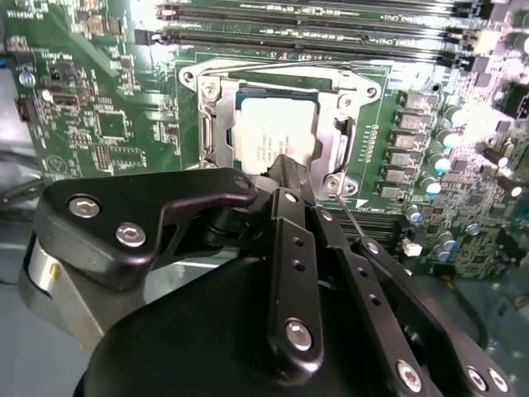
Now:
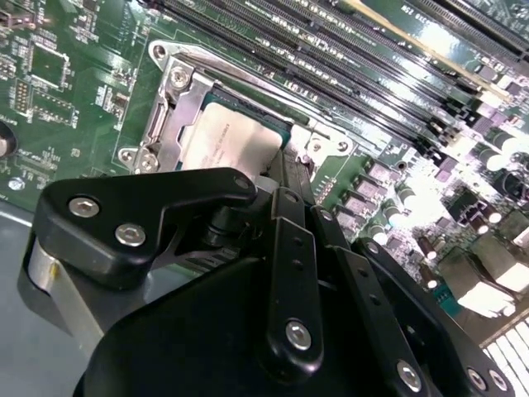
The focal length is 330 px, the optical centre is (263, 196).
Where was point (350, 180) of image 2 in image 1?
[391, 121]
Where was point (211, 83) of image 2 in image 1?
[236, 84]
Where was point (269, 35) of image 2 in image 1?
[269, 23]
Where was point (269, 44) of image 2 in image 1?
[272, 31]
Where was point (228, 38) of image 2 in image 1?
[237, 40]
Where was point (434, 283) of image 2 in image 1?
[518, 190]
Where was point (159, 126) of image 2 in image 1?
[210, 137]
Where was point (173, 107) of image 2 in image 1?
[214, 116]
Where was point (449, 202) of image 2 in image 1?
[500, 103]
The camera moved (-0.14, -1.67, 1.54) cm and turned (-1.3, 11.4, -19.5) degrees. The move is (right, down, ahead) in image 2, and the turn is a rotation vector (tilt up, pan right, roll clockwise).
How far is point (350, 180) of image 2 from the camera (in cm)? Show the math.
Match in image 1: (391, 121)
Lens distortion: small
With the camera's turn undone = (391, 121) rotated by (1.3, -11.4, 19.5) degrees = (339, 152)
Disparity in y = 152 − 180 = -28 px
Pixels from centre = 152 − 196 = -44 px
Depth = (focal length × move down − pixels from centre × move ahead) / disparity = (330 × (-1.67) − (-44) × 1.54) / (-28) = (-551.1 − (-67.76)) / (-28) = -483.34 / (-28) = 17.3 cm
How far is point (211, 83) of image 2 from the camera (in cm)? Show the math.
Match in image 1: (236, 84)
Lens distortion: small
With the camera's turn undone = (236, 84) rotated by (1.3, -11.4, 19.5) degrees = (211, 59)
Disparity in y = 59 − 83 = -24 px
Pixels from centre = 59 − 196 = -137 px
Depth = (focal length × move down − pixels from centre × move ahead) / disparity = (330 × (-1.67) − (-137) × 1.54) / (-24) = (-551.1 − (-210.98)) / (-24) = -340.12 / (-24) = 14.2 cm
